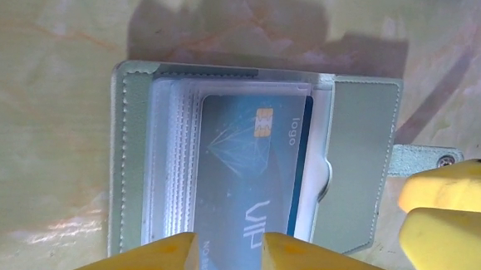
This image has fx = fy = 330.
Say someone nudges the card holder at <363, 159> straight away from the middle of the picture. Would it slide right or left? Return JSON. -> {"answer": "right"}
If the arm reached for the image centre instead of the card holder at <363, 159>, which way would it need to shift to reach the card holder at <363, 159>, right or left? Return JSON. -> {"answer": "right"}
